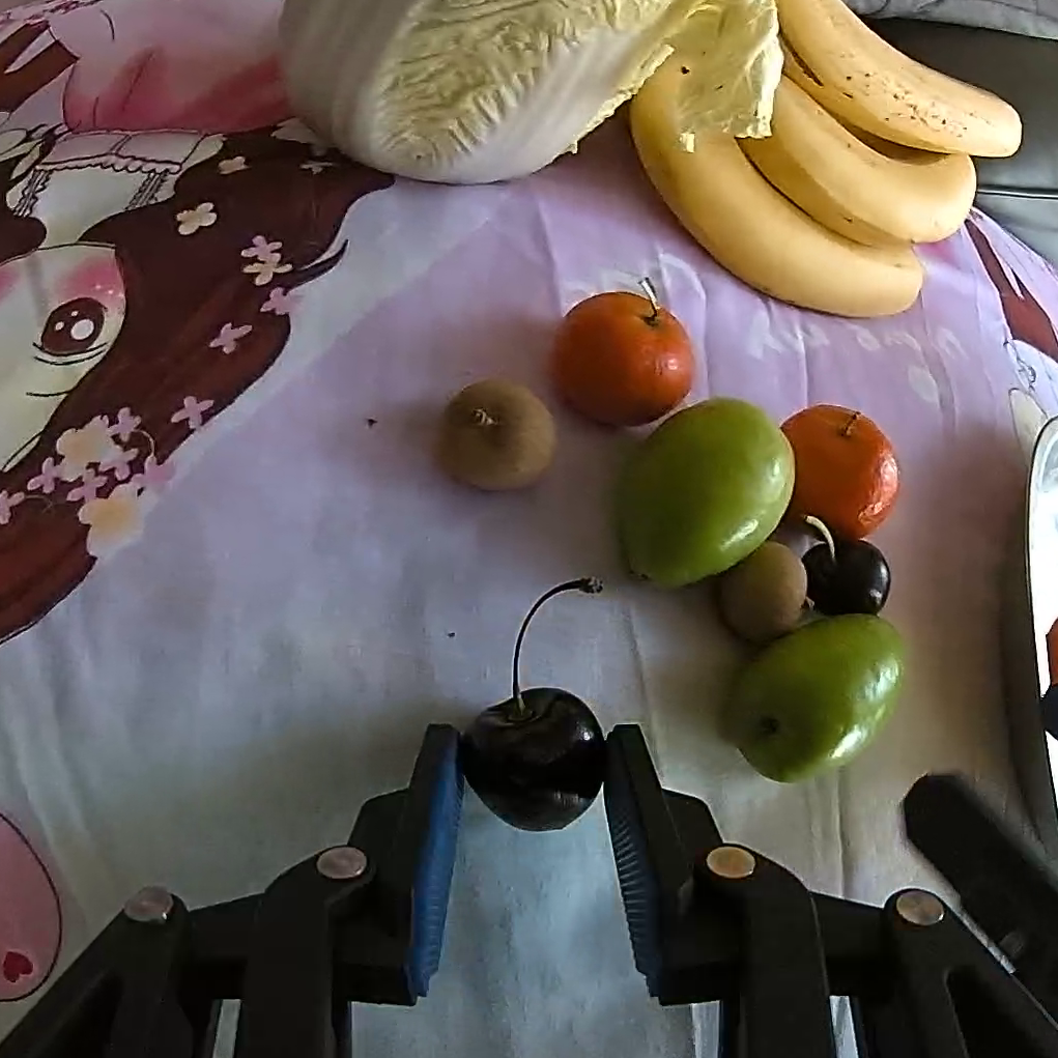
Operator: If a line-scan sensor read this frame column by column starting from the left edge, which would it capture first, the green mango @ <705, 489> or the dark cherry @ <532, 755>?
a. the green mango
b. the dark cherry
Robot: b
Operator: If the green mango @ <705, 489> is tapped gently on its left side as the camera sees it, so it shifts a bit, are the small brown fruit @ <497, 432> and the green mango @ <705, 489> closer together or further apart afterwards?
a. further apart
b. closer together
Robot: a
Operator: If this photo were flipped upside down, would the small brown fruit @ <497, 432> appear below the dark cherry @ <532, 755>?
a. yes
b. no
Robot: a
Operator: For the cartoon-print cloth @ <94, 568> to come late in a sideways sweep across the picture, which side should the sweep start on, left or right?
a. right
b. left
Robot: a
